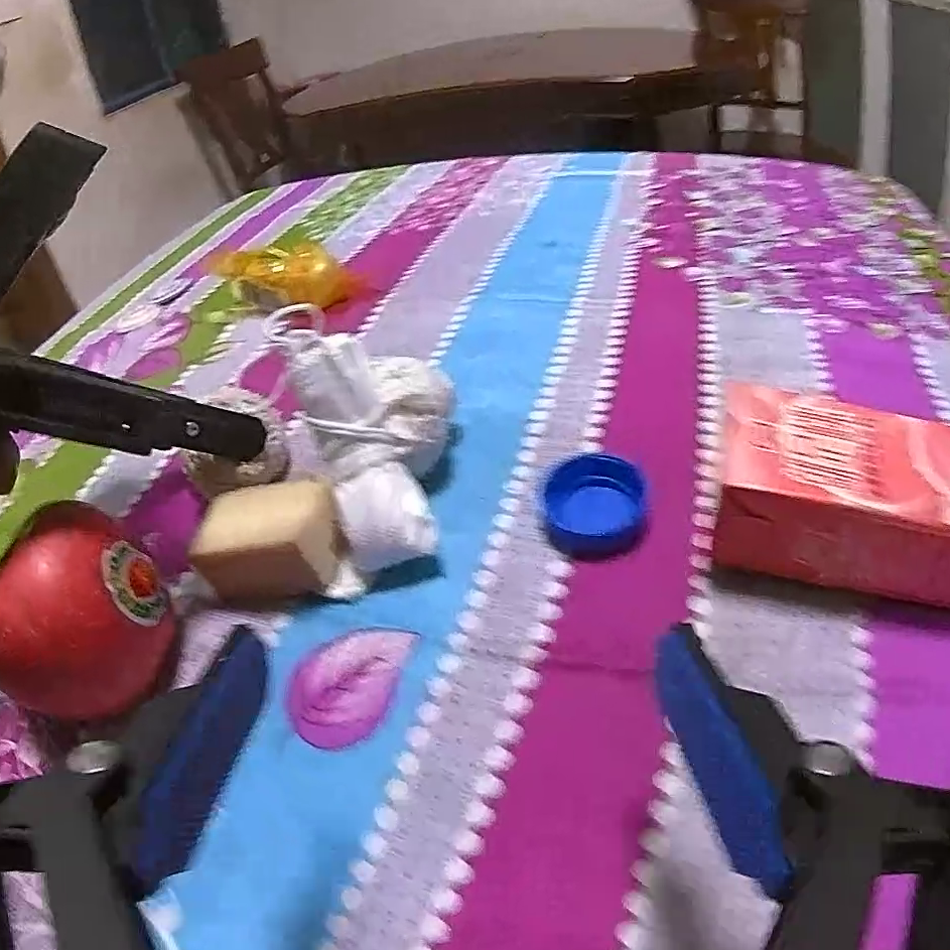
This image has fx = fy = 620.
Question: To get the blue bottle cap at column 593, row 505 over to the red carton at column 894, row 502, would it have to go right or left in the image?
Answer: right

Question: To place the tan block at column 269, row 537 at the blue bottle cap at column 593, row 505, which direction across the image would it travel, left or right?
Answer: right

Question: As the image shows it, is the red apple left or right of the tan block at column 269, row 537?
Answer: left

Question: The red carton at column 894, row 502 stays put while the blue bottle cap at column 593, row 505 is moved to it. Is that move closer to the camera or farther from the camera?
Answer: closer

